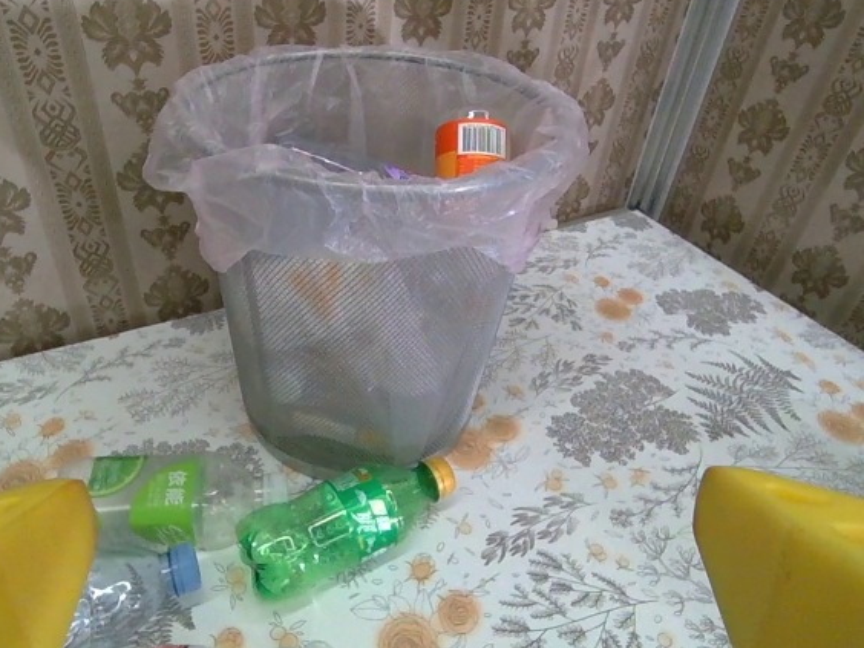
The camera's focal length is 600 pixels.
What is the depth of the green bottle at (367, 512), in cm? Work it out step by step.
True size ≈ 15.8 cm
Opposite edges: (249, 563), (454, 475)
Size in pixels = √((454 − 249)² + (563 − 475)²) = 223 px
Depth = focal length × true size / size in pixels = 600 × 15.8 / 223 = 42.5 cm
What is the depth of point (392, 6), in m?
0.582
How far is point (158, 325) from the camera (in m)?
0.628
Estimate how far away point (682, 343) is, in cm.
64.8
